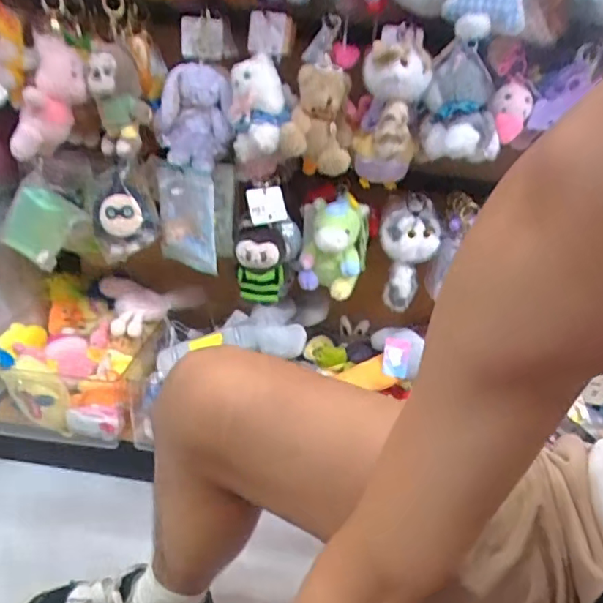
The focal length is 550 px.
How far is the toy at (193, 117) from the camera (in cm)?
82.3
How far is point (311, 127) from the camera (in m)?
0.750
